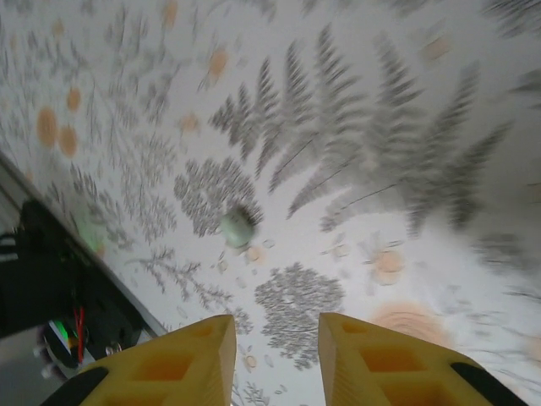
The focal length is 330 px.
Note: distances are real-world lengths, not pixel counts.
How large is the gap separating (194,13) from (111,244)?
19.6cm

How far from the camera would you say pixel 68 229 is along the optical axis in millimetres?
318

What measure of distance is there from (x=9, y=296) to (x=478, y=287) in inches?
12.67

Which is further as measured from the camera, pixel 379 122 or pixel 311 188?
pixel 311 188

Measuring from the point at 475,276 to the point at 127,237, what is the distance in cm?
24.4

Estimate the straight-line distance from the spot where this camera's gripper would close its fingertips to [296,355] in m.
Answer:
0.117

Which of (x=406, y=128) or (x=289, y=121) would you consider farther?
(x=289, y=121)

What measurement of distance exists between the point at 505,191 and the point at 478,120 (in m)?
0.032

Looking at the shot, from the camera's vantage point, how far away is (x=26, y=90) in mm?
337

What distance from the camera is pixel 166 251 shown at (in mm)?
246

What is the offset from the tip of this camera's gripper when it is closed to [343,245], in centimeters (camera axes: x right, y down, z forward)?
(3.6, -1.3, 8.1)

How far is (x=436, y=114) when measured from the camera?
14.6cm

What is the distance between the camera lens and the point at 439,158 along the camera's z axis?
14.7cm

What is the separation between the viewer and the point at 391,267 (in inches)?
6.38

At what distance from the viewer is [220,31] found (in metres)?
0.204

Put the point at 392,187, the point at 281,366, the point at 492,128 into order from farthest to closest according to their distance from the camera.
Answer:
the point at 281,366 → the point at 392,187 → the point at 492,128

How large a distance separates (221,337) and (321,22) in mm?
160

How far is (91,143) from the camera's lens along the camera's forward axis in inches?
11.23

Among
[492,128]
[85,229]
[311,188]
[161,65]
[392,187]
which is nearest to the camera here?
[492,128]

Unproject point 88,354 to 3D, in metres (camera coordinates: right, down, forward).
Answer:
(-0.171, 0.140, 0.302)

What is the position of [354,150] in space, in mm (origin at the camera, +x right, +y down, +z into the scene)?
(41, -27, 167)

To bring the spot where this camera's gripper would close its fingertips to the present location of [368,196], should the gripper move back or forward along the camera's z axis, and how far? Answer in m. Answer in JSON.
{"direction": "forward", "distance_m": 0.072}

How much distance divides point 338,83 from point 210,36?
3.73 inches

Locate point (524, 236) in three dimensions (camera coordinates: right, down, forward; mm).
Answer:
(103, 14, 133)

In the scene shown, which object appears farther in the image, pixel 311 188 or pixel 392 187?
pixel 311 188

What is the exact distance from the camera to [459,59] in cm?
14.0

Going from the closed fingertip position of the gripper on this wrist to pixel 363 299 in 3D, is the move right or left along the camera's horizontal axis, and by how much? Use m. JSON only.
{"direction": "right", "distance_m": 0.046}
